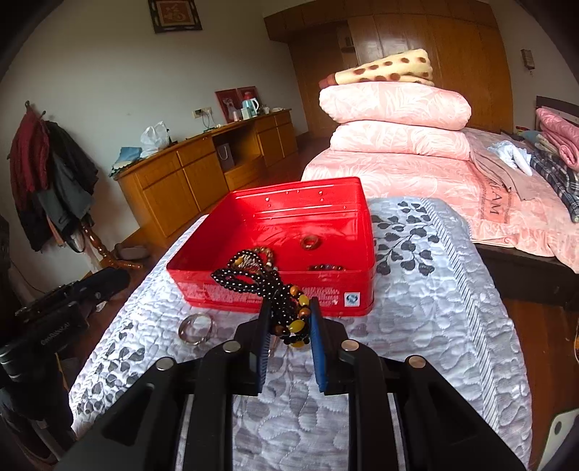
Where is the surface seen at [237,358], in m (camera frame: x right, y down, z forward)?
(-0.019, 0.040, 0.071)

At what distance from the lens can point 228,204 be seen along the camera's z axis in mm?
411

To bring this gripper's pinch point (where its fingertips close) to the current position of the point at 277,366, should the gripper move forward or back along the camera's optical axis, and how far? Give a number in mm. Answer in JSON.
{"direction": "forward", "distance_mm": 68}

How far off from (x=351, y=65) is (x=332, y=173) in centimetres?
318.0

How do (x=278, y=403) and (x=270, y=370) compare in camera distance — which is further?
(x=270, y=370)

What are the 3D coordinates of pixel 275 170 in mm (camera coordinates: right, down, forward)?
(-159, -893, 2482)

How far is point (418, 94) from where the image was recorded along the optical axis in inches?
23.65

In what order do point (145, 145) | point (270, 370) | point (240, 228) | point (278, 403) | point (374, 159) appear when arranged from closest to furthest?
point (278, 403)
point (270, 370)
point (240, 228)
point (374, 159)
point (145, 145)

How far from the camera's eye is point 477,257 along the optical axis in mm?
235

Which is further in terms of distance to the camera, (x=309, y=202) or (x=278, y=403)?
(x=309, y=202)

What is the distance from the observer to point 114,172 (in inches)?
47.76

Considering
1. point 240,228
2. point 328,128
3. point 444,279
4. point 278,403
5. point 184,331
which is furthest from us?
point 328,128

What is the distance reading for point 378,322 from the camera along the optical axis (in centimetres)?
21.0

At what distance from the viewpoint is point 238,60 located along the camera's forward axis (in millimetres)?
2176

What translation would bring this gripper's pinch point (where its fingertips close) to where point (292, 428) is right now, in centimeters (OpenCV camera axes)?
(0.1, 11.7, 1.2)

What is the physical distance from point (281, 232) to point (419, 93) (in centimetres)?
79.9

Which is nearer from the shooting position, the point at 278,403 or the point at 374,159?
the point at 278,403

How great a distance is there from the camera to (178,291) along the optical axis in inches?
12.62

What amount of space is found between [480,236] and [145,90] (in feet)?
8.564

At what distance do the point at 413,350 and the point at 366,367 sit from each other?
6.18 inches

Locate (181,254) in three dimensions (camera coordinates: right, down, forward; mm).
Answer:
(-152, 10, 286)

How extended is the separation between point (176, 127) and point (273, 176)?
1.180 meters

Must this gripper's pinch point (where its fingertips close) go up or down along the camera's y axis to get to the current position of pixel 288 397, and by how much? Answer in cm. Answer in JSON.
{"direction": "down", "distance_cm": 9.9}

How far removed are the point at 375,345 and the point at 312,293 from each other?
0.270ft

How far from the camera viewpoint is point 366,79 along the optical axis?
2.308 ft

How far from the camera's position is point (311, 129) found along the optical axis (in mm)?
3809

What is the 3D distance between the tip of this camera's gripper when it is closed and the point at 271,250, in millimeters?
218
